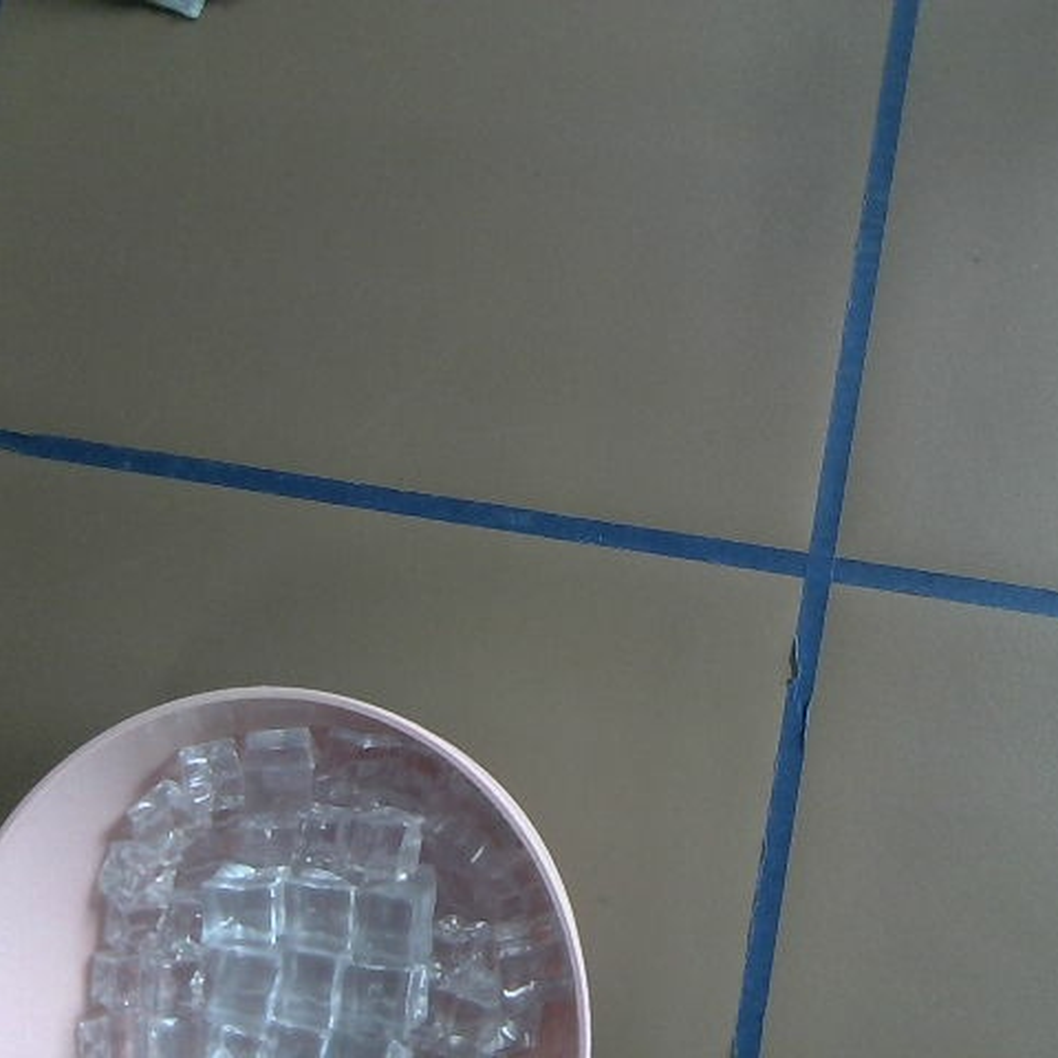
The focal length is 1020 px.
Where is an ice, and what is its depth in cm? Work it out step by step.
Pixel: (391, 909)
Opposite edges: (394, 882), (394, 962)
Size in the image = 962 - 882 = 80 px
Real size: about 2.6 cm
Depth = focal length * real size / size in the image = 1020 * 2.6 / 80 = 33.1 cm
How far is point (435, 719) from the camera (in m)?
0.405
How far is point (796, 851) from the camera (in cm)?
39.1
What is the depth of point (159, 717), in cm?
31.5
